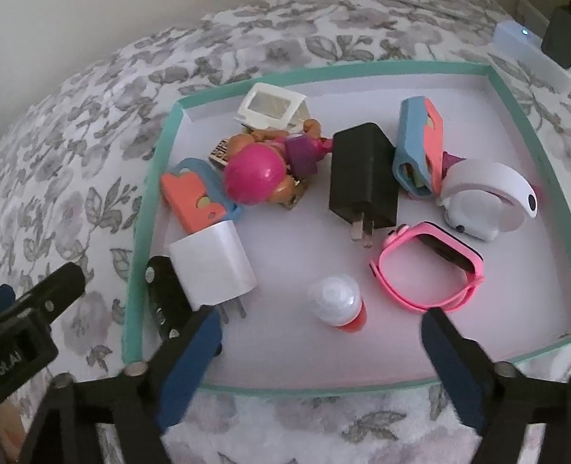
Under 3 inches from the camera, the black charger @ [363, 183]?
No.
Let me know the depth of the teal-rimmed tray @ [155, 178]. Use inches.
It's roughly 8.4 inches from the lens.
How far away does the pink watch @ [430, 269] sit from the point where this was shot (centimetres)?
I'd say 16.2 centimetres.
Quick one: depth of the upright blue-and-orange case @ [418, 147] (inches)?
Its depth is about 6.1 inches.
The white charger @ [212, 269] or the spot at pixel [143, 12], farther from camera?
The spot at pixel [143, 12], I'd say.
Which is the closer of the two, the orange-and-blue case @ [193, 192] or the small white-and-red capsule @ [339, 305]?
The small white-and-red capsule is closer.
